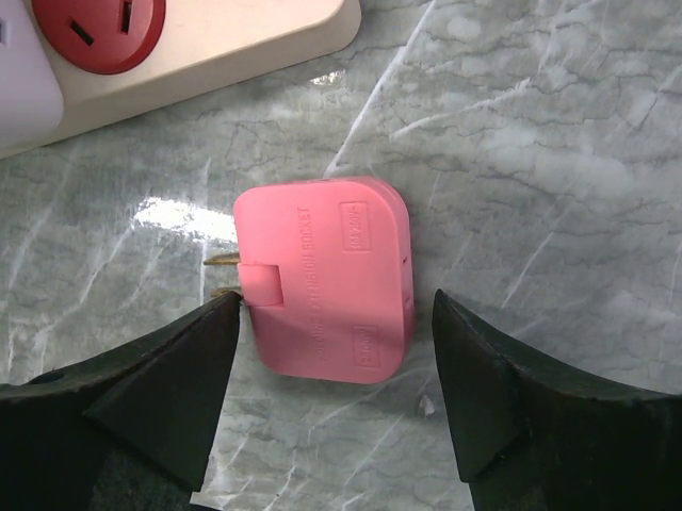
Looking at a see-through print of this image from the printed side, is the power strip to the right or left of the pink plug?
left

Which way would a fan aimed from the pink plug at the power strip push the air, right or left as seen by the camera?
left

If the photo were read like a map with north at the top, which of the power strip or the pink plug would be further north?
the power strip

